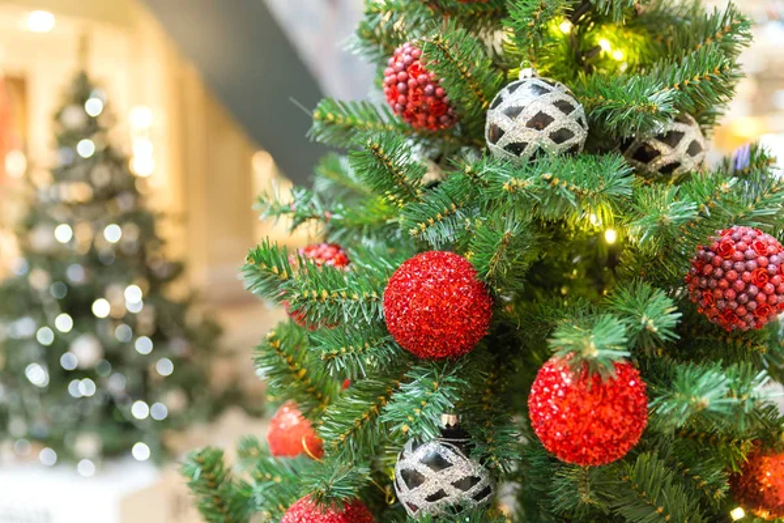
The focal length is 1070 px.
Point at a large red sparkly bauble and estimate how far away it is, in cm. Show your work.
Position in the image: (588, 412)
Opposite edges: (528, 404), (647, 420)
Size in the image = sqrt((647 - 528)**2 + (420 - 404)**2) = 120 px
Actual size ~ 8.3 cm
Depth = focal length * actual size / size in the image = 1070 * 8.3 / 120 = 74.0 cm
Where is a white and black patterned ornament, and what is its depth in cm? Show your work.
Position in the image: (535, 119)
Opposite edges: (485, 126), (584, 115)
Size in the image = sqrt((584 - 485)**2 + (126 - 115)**2) = 100 px
Actual size ~ 7.8 cm
Depth = focal length * actual size / size in the image = 1070 * 7.8 / 100 = 83.5 cm
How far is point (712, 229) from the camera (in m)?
0.800
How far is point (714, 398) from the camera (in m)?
0.719
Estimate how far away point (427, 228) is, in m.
0.859
